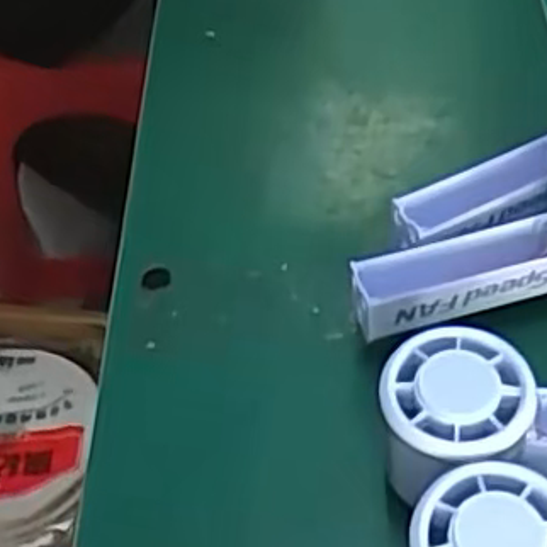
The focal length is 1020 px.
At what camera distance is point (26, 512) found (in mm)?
903

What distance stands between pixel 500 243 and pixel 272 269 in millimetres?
118

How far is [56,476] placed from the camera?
0.921 metres

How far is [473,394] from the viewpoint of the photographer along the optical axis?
38.1 cm

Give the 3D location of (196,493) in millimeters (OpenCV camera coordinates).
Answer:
(-34, 97, 460)

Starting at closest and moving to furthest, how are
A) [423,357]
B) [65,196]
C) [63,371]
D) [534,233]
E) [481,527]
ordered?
[481,527] < [423,357] < [534,233] < [63,371] < [65,196]

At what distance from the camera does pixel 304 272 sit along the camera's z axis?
0.519 meters

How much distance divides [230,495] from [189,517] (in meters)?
0.020

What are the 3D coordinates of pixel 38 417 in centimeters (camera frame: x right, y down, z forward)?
(-21.7, 13.2, 96.2)

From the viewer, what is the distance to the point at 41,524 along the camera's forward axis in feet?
2.949

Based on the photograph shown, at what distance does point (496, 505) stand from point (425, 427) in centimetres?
4.0

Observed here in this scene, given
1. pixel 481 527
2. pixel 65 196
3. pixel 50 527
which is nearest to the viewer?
pixel 481 527

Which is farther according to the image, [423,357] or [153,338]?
[153,338]

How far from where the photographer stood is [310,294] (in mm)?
504

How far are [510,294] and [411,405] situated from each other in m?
0.104

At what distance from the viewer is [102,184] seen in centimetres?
152.9

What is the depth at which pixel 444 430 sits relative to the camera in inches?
14.80

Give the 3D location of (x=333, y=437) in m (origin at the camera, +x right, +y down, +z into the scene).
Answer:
(0.027, 0.072, 0.452)

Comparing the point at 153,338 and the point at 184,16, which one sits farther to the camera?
the point at 184,16

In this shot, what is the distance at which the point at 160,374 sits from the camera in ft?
1.606

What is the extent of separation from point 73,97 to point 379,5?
1.398 ft

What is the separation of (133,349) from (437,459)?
7.20 inches
